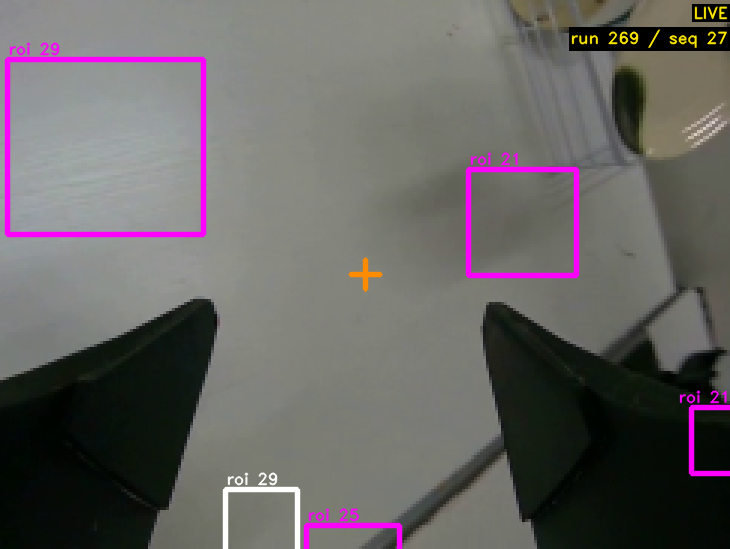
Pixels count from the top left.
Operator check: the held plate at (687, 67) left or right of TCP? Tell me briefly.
That's right.

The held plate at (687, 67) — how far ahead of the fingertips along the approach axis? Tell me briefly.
23.8 cm ahead.

